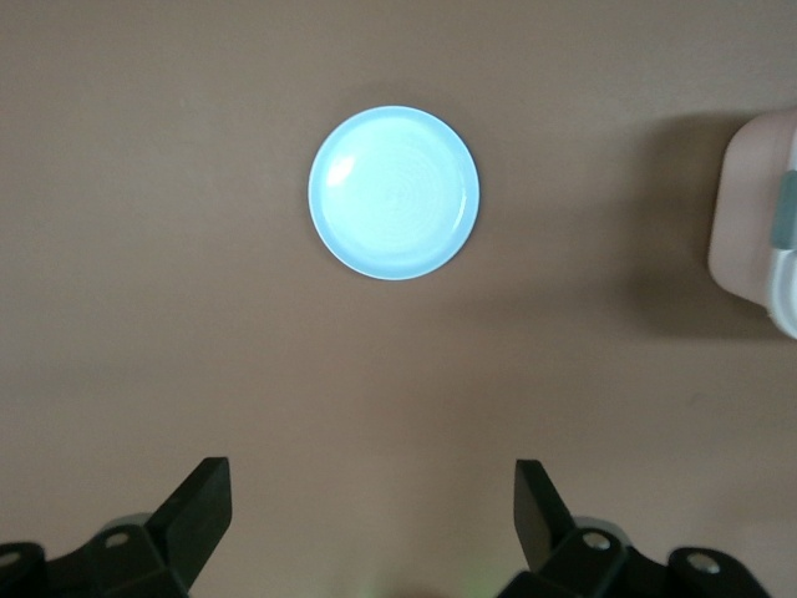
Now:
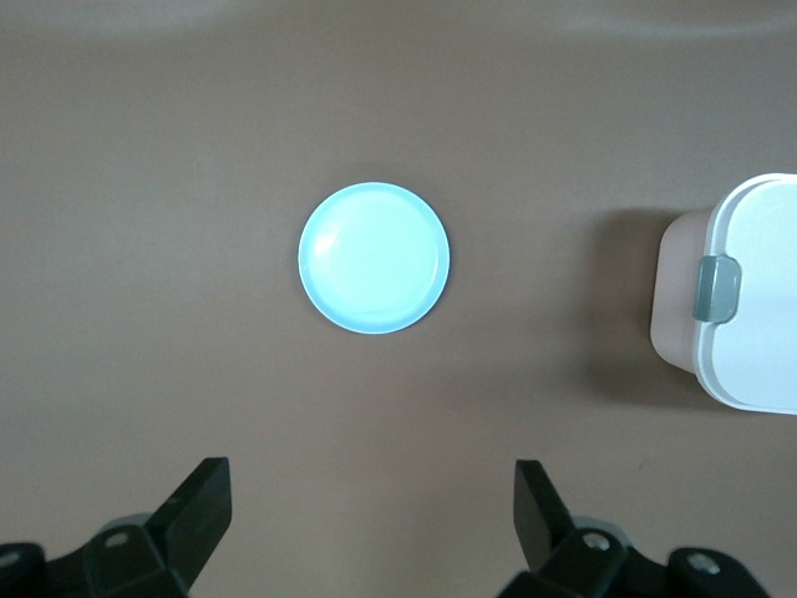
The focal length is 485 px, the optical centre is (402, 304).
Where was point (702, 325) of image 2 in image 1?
[781, 254]
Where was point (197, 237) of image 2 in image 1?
[196, 184]
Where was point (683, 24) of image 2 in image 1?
out of view
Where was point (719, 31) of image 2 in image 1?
out of view
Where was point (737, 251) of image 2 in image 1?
out of view
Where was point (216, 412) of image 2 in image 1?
[240, 370]
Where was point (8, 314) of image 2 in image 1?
[12, 282]
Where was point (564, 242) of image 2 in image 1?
[610, 160]
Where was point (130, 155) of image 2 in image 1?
[108, 94]
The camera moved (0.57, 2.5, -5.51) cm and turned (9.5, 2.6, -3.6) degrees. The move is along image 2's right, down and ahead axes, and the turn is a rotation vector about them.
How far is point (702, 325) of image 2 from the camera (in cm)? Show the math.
Match in image 1: (781, 254)
Lens distortion: small
With the camera's turn undone = (781, 254) rotated by (-9.5, -2.6, 3.6) degrees = (747, 357)
Parallax in x = 747 - 702 = 45 px
Pixels from centre = 747 - 402 = 345 px
Depth = (focal length × move right - pixels from centre × move ahead) / parallax = (485 × 0.57 - 345 × (-5.51)) / 45 = (276.45 - (-1900.95)) / 45 = 2177.4 / 45 = 48.4 cm
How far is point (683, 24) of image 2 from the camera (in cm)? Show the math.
Match in image 1: out of view, so can't triangulate
Estimated depth ≈ 60.2 cm
